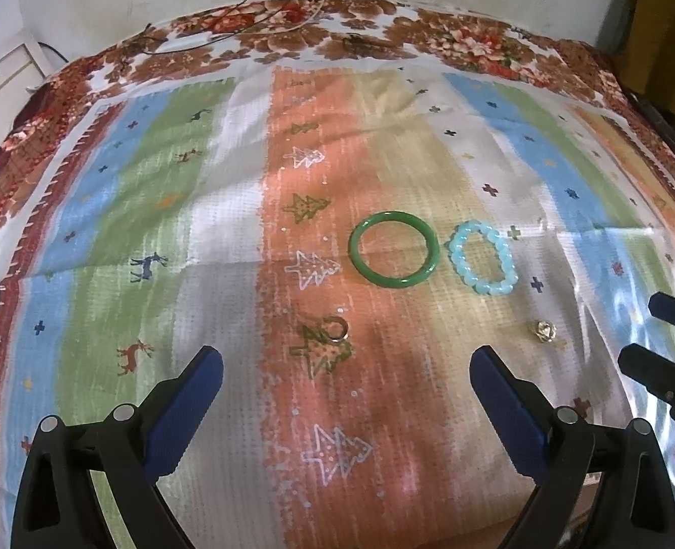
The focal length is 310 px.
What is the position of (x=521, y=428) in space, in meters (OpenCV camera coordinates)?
(0.051, 0.043, 0.067)

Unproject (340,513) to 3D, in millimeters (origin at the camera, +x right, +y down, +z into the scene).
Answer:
(1, 141, 143)

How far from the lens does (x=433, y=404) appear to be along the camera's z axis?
183mm

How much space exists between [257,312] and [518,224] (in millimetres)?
253

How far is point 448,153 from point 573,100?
2.010 feet

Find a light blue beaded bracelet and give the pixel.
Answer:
[483, 257]

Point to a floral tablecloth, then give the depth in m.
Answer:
(391,28), 0.569 m

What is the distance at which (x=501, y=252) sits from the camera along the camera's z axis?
247 millimetres

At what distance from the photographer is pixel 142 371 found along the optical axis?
18.3cm

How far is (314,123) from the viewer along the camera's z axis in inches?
13.83

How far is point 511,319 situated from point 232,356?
0.211 metres

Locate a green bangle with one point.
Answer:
(393, 250)

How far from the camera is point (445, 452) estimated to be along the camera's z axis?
0.165 meters

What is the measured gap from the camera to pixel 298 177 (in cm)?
29.4

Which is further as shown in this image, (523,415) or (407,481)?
(407,481)

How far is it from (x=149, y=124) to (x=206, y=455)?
441 mm

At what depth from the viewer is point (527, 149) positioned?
348 millimetres

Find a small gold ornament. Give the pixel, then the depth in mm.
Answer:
[545, 333], 206 mm

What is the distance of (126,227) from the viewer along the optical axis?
254 millimetres

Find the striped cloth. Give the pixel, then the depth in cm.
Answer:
(240,214), 26.6 cm

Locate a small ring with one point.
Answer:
[335, 329]

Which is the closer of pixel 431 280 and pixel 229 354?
pixel 229 354

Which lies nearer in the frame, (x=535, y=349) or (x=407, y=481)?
(x=407, y=481)
